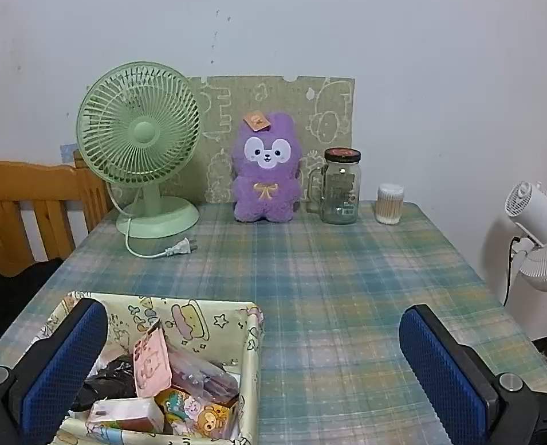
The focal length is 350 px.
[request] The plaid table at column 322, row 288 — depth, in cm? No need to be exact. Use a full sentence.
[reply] Relative to the camera, the plaid table at column 322, row 288 sits at a depth of 51 cm.
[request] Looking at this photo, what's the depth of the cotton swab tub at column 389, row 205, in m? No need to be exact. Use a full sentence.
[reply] The distance from the camera to the cotton swab tub at column 389, row 205 is 0.68 m.
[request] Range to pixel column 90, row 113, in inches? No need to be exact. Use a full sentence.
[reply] The depth of pixel column 90, row 113 is 19 in.
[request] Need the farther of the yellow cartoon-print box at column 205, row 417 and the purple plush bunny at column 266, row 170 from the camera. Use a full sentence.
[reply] Measured from the camera, the farther of the yellow cartoon-print box at column 205, row 417 and the purple plush bunny at column 266, row 170 is the purple plush bunny.
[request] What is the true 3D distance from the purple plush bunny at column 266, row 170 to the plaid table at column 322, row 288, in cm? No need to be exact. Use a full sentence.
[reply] The actual distance between the purple plush bunny at column 266, row 170 and the plaid table at column 322, row 288 is close to 27 cm.
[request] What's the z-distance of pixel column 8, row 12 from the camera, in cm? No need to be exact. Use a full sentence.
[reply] Pixel column 8, row 12 sits 56 cm from the camera.
